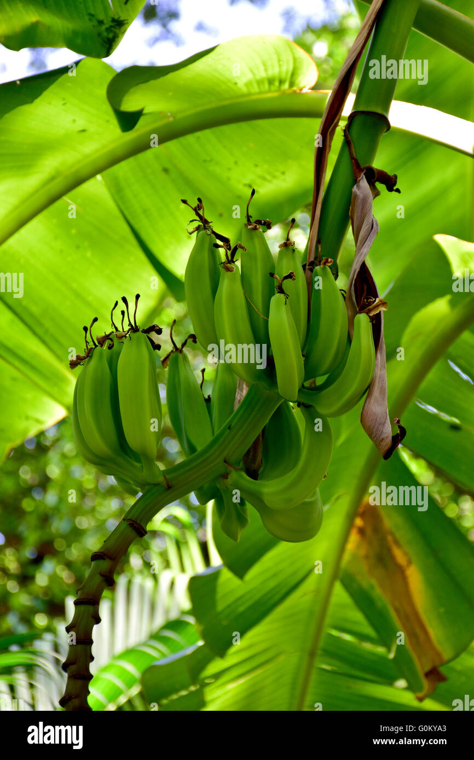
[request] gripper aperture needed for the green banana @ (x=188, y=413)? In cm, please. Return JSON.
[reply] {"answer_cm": 4.1}
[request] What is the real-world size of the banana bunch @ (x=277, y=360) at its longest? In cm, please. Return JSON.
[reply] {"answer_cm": 34.3}
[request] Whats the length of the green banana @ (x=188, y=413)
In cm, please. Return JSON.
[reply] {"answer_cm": 18.9}
